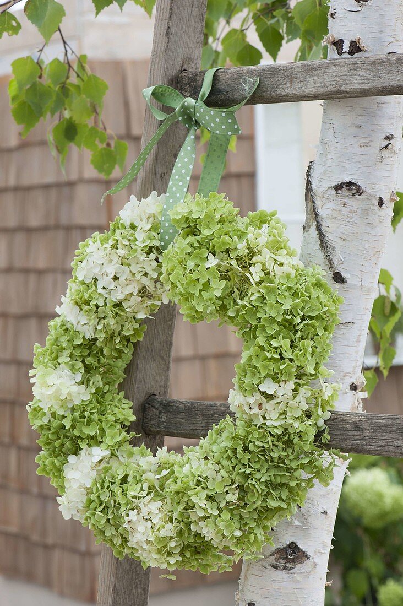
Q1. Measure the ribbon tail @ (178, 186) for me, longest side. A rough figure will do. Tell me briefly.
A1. I'd guess 5in.

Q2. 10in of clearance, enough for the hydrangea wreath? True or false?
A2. false

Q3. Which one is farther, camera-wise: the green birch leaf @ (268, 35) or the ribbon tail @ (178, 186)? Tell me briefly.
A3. The green birch leaf lies farther out.

